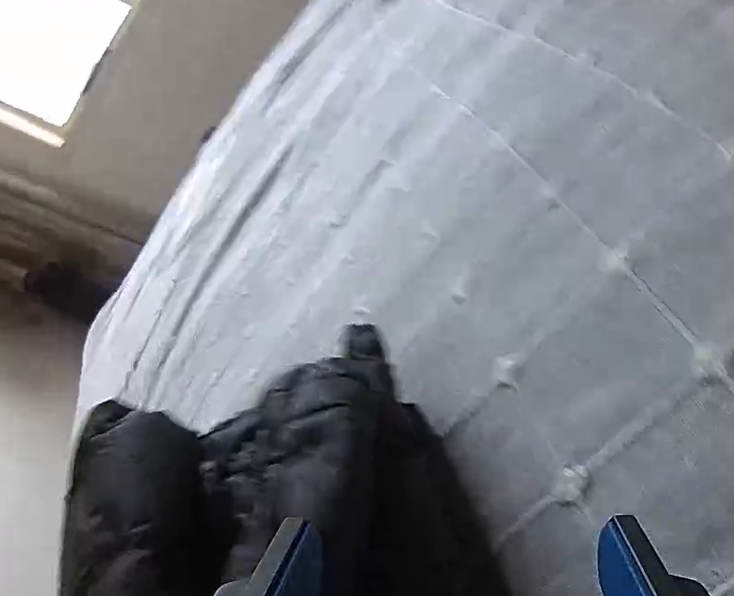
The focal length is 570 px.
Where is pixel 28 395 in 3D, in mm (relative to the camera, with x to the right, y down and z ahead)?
(-1397, 342, 2006)

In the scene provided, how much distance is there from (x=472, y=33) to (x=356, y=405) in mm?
302

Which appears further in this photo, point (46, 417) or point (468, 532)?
point (46, 417)

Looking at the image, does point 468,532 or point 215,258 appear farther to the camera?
point 215,258

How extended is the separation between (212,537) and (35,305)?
2606mm

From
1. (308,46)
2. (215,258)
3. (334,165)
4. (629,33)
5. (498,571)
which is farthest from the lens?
(308,46)

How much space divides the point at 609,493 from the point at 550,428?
3.5 cm

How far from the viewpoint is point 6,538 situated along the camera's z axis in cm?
152.7

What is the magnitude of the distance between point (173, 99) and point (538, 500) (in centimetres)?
240.5

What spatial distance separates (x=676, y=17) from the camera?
0.732 ft

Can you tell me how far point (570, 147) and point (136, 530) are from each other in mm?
248

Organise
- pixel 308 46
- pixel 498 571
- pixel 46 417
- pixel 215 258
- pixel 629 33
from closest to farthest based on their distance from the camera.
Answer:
1. pixel 498 571
2. pixel 629 33
3. pixel 215 258
4. pixel 308 46
5. pixel 46 417

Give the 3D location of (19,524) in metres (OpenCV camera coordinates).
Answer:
(-1.242, 0.718, 1.599)

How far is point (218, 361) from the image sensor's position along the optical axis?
1.590 ft

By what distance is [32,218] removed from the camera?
2165mm

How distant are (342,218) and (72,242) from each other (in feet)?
7.470

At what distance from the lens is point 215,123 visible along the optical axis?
7.608ft

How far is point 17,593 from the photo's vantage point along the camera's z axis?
1.408m

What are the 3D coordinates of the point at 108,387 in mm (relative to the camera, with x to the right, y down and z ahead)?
(-420, 129, 842)

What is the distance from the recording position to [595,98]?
0.803ft

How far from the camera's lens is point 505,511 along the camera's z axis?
185 millimetres

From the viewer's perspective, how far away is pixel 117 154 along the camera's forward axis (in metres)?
2.282
